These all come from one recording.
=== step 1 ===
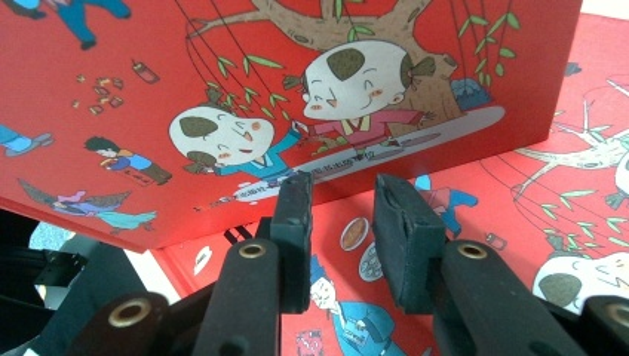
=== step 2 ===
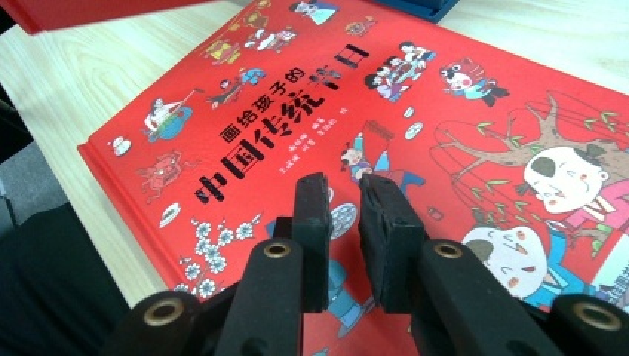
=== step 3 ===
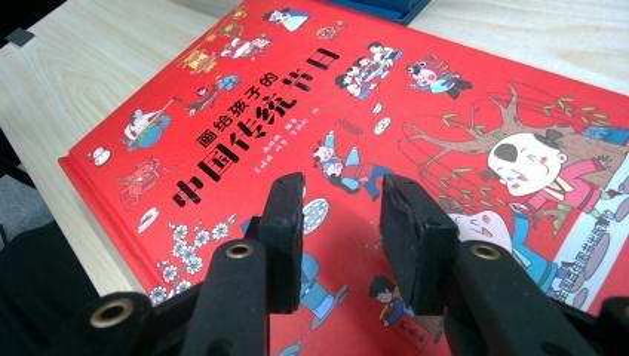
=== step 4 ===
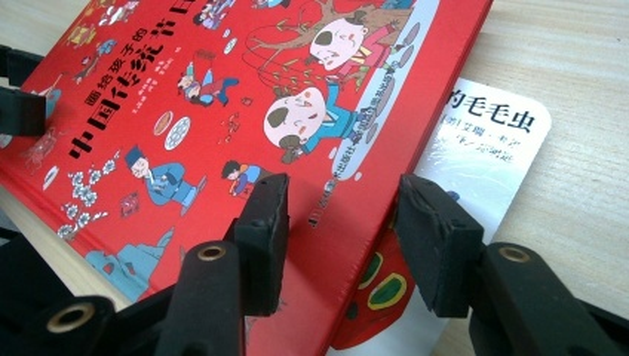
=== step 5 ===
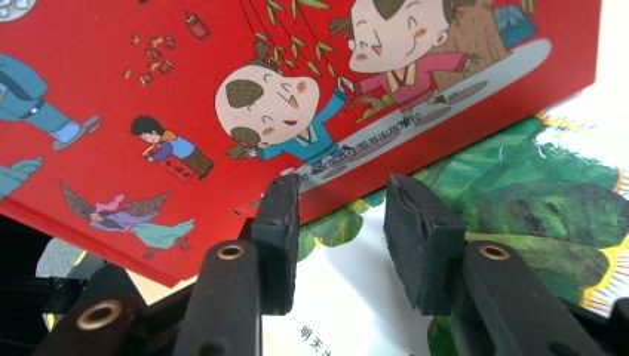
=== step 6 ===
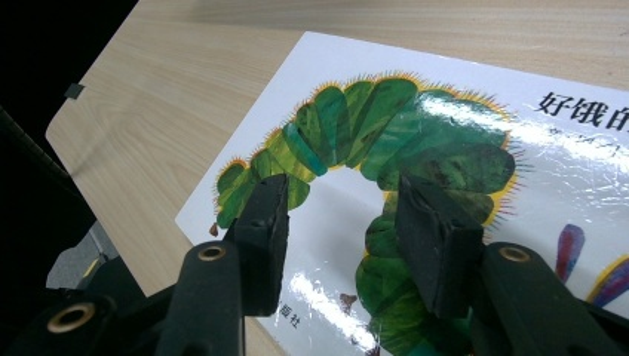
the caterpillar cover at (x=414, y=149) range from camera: 4.8 inches.
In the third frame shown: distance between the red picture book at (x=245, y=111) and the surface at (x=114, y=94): 6.1 inches.
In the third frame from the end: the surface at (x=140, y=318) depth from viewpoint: 2.4 inches.
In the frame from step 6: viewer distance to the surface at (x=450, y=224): 2.6 inches.
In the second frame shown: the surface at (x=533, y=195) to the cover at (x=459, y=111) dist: 1.7 inches.
